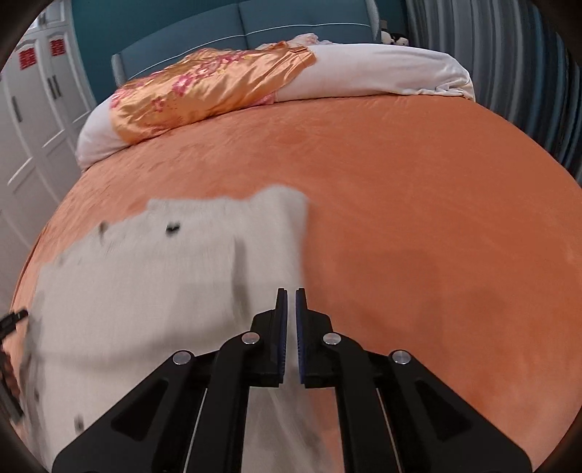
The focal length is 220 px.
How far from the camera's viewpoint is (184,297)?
0.187 meters

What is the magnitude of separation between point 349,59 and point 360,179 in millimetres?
500

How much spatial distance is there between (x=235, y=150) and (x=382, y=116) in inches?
13.02

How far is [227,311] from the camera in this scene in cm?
16.9

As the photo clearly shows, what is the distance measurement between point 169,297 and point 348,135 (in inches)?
14.44

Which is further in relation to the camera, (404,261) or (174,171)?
(174,171)

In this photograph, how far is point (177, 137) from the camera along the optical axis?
538mm

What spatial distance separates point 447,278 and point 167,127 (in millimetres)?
834

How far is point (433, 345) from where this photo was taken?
0.421 ft

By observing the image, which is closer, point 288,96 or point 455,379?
point 455,379

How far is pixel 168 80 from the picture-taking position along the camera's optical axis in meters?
0.512

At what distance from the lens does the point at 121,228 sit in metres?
0.272

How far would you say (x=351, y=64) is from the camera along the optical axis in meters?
0.494

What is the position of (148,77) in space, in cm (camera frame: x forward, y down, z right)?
(53.6, -58.4, -52.0)

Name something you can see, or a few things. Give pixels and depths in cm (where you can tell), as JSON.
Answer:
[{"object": "blue headboard", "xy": [254, 22]}, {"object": "white rolled duvet", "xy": [382, 73], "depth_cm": 51.4}, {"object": "orange flowered satin cloth", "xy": [204, 87], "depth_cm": 52.5}, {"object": "garment", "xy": [145, 291], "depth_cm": 19.8}]

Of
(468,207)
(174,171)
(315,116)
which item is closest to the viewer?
(468,207)

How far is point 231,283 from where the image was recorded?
191 mm

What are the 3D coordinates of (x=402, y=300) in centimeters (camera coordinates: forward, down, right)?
(15.9, 5.1, 8.9)
